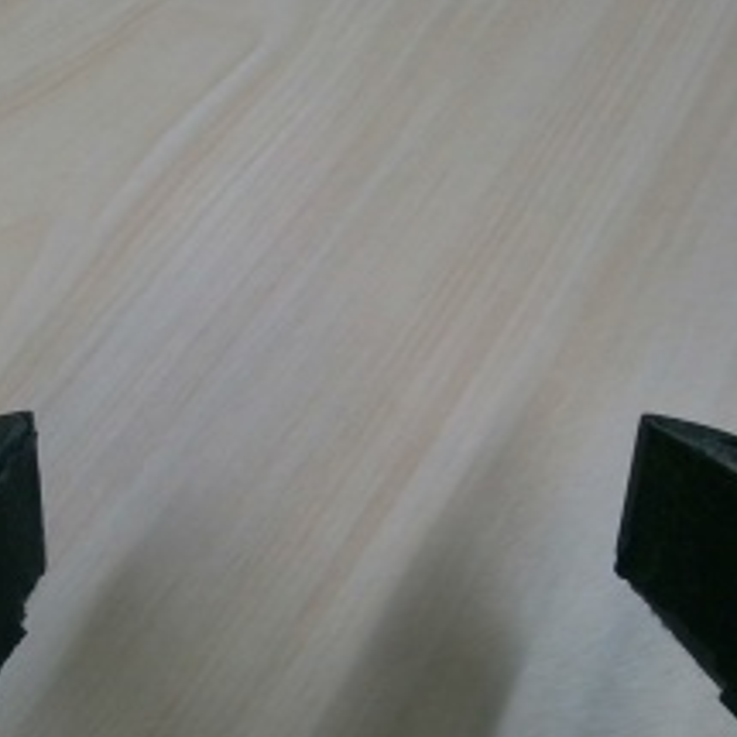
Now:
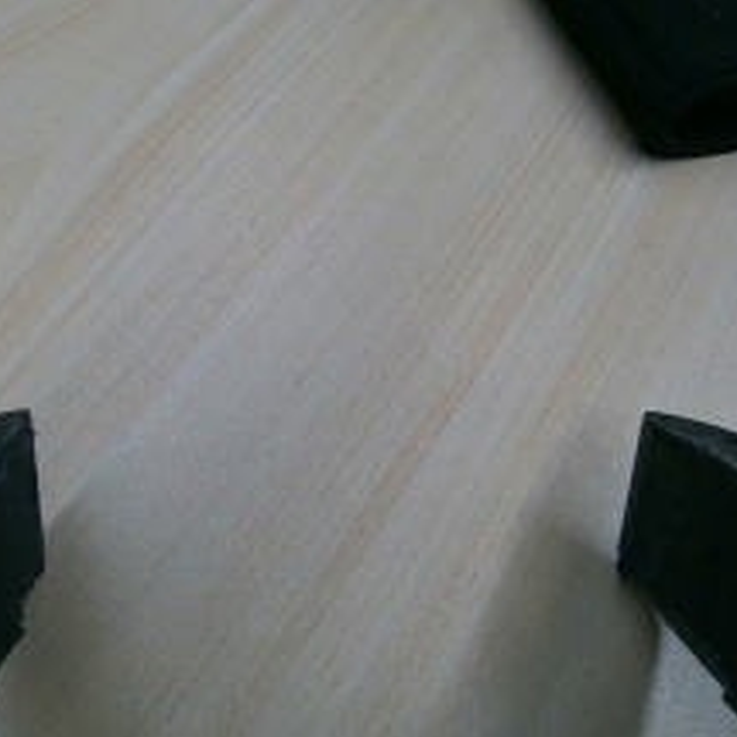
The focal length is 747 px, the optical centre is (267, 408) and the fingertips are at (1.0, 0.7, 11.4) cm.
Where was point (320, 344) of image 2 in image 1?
[303, 400]
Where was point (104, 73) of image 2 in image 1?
[107, 130]
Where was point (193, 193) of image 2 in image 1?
[191, 252]
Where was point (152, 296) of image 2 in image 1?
[154, 353]
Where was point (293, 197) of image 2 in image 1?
[280, 258]
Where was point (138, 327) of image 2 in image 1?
[142, 381]
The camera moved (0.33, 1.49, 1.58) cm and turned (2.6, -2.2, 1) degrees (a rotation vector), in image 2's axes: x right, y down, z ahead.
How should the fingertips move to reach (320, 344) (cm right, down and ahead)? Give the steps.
Same point in image 1: (303, 400)
Lens distortion: small
With the camera's turn undone = (303, 400) rotated by (-2.6, 2.2, -1) degrees = (332, 433)
Shift in y = 433 − 344 = 89 px
Pixels from centre = 433 − 408 = 25 px
Depth = (focal length × move down − pixels from centre × move ahead) / shift = (747 × 1.49 − 25 × 1.58) / 89 = (1113.03 − 39.5) / 89 = 1073.53 / 89 = 12.1 cm
Right of the camera = (x − centre x) × depth / focal length = (320 − 267) × 12.1 / 747 = 0.9 cm
Down from the camera = (y − centre y) × depth / focal length = (344 − 408) × 12.1 / 747 = -1.0 cm
From the fingertips = (right, down, depth) − fingertips = (0.9, -1.0, 12.1) − (1.0, 0.7, 11.4) = (-0.1, -1.7, 0.7) cm
Is that point where the fingertips would close? maybe
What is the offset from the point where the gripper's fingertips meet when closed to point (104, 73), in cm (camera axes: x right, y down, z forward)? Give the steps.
Same point in image 1: (107, 130)
Lens distortion: small
With the camera's turn undone = (107, 130) rotated by (-2.6, 2.2, -1) degrees = (135, 172)
Shift in y = 172 − 73 = 99 px
Pixels from centre = 172 − 408 = -236 px
Depth = (focal length × move down − pixels from centre × move ahead) / shift = (747 × 1.49 − (-236) × 1.58) / 99 = (1113.03 − (-372.88)) / 99 = 1485.91 / 99 = 15.0 cm
Right of the camera = (x − centre x) × depth / focal length = (104 − 267) × 15.0 / 747 = -3.3 cm
Down from the camera = (y − centre y) × depth / focal length = (73 − 408) × 15.0 / 747 = -6.7 cm
From the fingertips = (right, down, depth) − fingertips = (-3.3, -6.7, 15.0) − (1.0, 0.7, 11.4) = (-4.3, -7.4, 3.6) cm
Is that point where the fingertips would close? no
